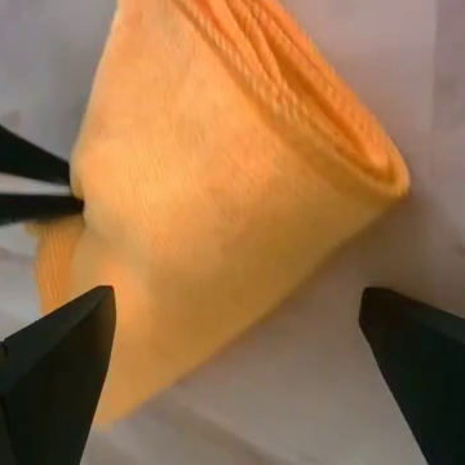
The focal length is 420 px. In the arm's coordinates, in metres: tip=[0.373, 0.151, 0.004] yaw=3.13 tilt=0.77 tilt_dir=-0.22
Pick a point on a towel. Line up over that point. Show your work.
Towel: at (202, 181)
Spot straight below the gripper: (275, 290)
Offset right in the image ≈ -0.022 m
Offset up in the image ≈ 0.029 m
Image right, in the arm's axes = (cos(yaw), sin(yaw)) = (cos(3.13), sin(3.13)) = (-1.000, 0.012)
Image up, in the arm's axes = (-sin(yaw), cos(yaw)) = (-0.012, -1.000)
Move = offset right · image right + offset up · image up = -0.022 · (-1.000, 0.012) + 0.029 · (-0.012, -1.000) = (0.022, -0.029) m
New position = tip + move = (0.373, 0.151) + (0.022, -0.029) = (0.395, 0.122) m
Length of the move = √(0.022² + (-0.029)²) = 0.036 m
Already lined up (within 0.02 m)? 0.036 ≥ 0.02, so no
